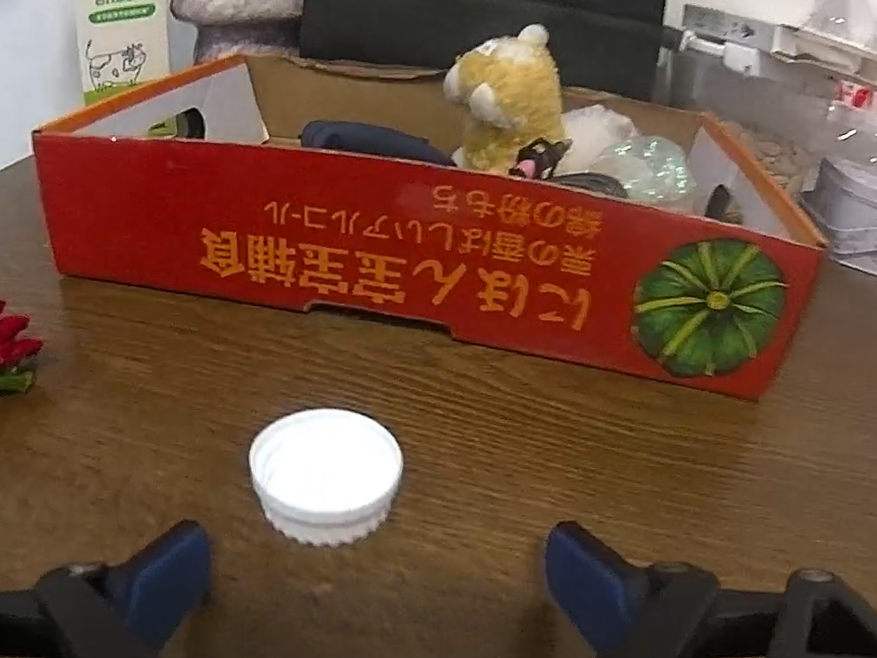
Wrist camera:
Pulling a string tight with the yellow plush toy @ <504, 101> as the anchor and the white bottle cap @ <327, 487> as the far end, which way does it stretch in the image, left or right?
left

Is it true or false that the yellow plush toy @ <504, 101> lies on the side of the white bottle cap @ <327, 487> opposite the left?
true

